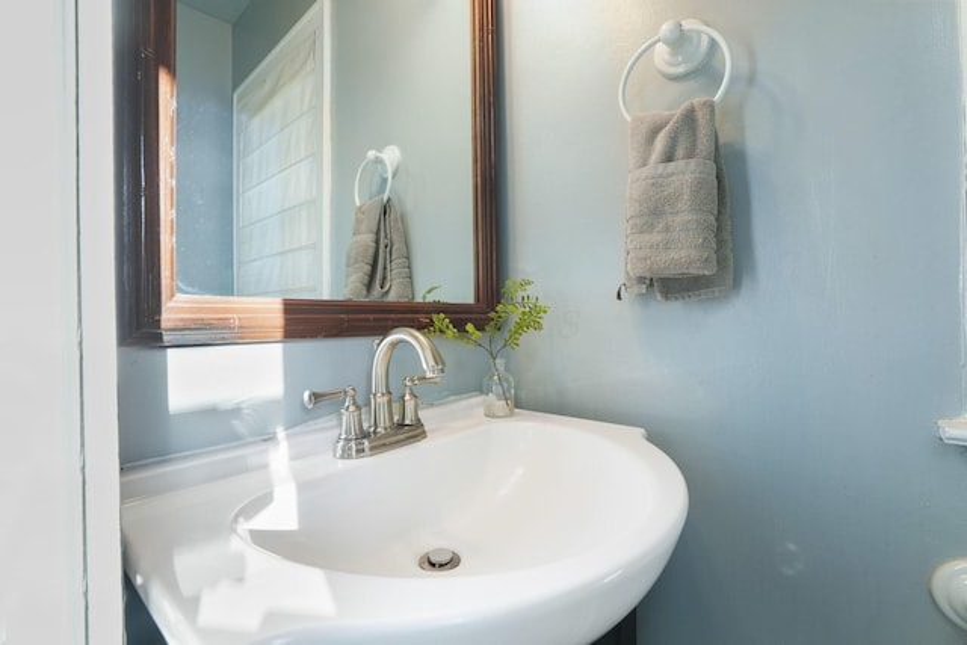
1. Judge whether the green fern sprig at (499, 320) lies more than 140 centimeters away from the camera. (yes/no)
No
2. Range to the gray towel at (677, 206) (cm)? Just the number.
64.3
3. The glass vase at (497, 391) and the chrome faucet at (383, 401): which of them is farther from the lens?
glass vase
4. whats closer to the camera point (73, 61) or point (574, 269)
point (73, 61)
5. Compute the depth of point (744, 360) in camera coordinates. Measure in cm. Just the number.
66.9
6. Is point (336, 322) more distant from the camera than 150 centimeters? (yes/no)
No
